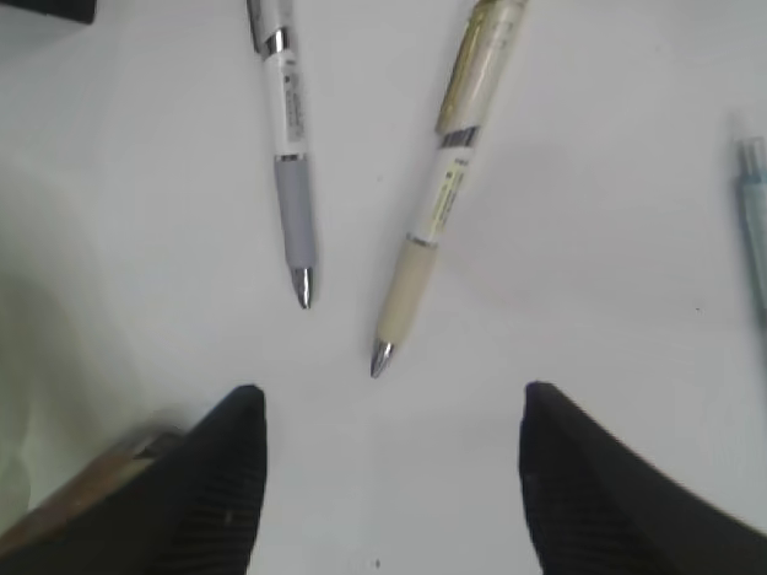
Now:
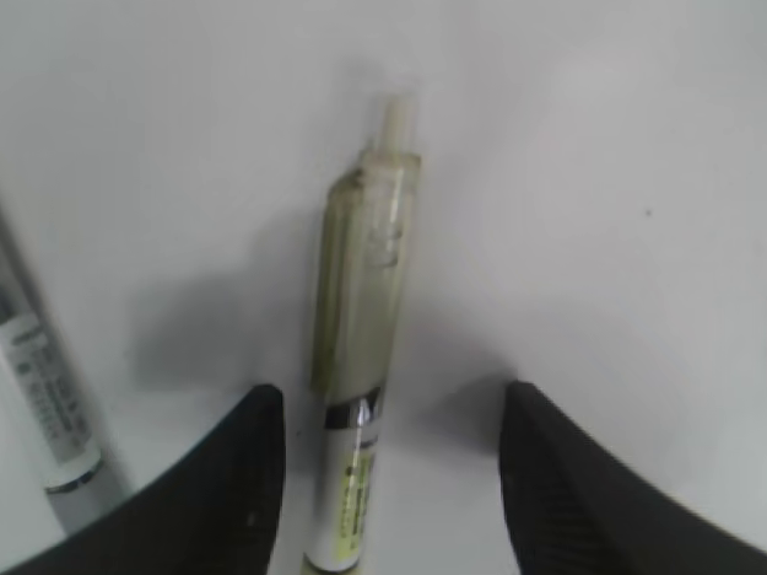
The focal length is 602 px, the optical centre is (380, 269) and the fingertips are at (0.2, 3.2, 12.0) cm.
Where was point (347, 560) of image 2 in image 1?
[432, 237]
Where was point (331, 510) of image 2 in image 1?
[431, 199]
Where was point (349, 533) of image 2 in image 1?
[437, 217]
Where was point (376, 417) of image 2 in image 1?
[470, 146]
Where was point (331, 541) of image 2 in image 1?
[426, 220]
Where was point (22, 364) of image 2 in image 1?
[287, 76]
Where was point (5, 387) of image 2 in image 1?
[274, 88]
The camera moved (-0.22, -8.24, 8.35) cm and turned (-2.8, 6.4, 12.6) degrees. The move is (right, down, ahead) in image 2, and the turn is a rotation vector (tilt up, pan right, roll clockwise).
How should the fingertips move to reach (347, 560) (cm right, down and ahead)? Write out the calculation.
Match in image 1: (432, 237)
Lens distortion: small
Without the rotation = (432, 237) rotated by (2.8, -6.4, -12.6) degrees = (354, 204)
Disparity in y = 204 - 560 = -356 px
Pixels from centre = 204 - 269 = -65 px
Depth = (focal length × move down - pixels from centre × move ahead) / disparity = (602 × (-8.24) - (-65) × 8.35) / (-356) = (-4960.48 - (-542.75)) / (-356) = -4417.73 / (-356) = 12.4 cm
Right of the camera = (x - centre x) × depth / focal length = (347 - 380) × 12.4 / 602 = -0.7 cm
Down from the camera = (y - centre y) × depth / focal length = (560 - 269) × 12.4 / 602 = 6.0 cm
From the fingertips = (right, down, depth) - fingertips = (-0.7, 6.0, 12.4) - (0.2, 3.2, 12.0) = (-0.9, 2.8, 0.4) cm
If I closed now, would that point be between the fingertips? no
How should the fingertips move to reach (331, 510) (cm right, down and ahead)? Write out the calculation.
Match in image 1: (431, 199)
Lens distortion: small
Without the rotation = (431, 199) rotated by (2.8, -6.4, -12.6) degrees = (344, 167)
Disparity in y = 167 - 510 = -343 px
Pixels from centre = 167 - 269 = -102 px
Depth = (focal length × move down - pixels from centre × move ahead) / disparity = (602 × (-8.24) - (-102) × 8.35) / (-343) = (-4960.48 - (-851.7)) / (-343) = -4108.78 / (-343) = 12.0 cm
Right of the camera = (x - centre x) × depth / focal length = (331 - 380) × 12.0 / 602 = -1.0 cm
Down from the camera = (y - centre y) × depth / focal length = (510 - 269) × 12.0 / 602 = 4.8 cm
From the fingertips = (right, down, depth) - fingertips = (-1.0, 4.8, 12.0) - (0.2, 3.2, 12.0) = (-1.2, 1.6, 0.0) cm
If I closed now, would that point be between the fingertips? maybe
